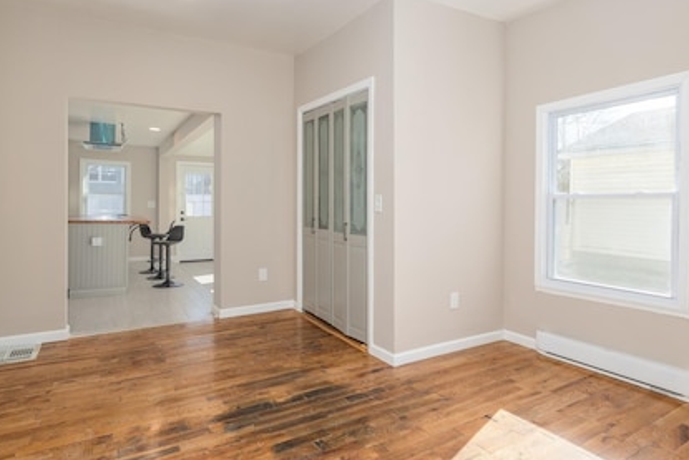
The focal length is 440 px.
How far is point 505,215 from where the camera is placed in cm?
391

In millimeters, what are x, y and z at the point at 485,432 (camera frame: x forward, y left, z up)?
(2401, -766, -1089)

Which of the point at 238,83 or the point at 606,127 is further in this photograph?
the point at 238,83

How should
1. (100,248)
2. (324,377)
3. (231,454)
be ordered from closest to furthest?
1. (231,454)
2. (324,377)
3. (100,248)

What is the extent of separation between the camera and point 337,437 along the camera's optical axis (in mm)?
2374

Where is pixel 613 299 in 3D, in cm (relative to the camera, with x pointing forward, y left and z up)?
(313, -194, -50)

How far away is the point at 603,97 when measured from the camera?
310 cm

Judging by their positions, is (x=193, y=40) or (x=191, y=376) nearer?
(x=191, y=376)

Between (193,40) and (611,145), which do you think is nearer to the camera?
(611,145)

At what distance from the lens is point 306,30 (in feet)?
13.4

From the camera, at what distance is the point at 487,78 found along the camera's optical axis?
3.76 meters

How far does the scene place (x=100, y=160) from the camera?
954 cm

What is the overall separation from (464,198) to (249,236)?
2.31 m

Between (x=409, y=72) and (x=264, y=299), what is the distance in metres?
2.84

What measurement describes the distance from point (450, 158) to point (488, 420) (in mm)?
1986

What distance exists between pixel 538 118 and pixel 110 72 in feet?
12.3

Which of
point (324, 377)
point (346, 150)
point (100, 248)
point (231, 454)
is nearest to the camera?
point (231, 454)

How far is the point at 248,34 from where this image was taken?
4226 millimetres

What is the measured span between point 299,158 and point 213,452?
3174 mm

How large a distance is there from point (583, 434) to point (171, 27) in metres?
4.48

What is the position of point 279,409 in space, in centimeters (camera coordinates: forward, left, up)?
(270, 38, -107)

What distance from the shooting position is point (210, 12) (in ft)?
12.3

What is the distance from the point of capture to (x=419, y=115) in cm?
341
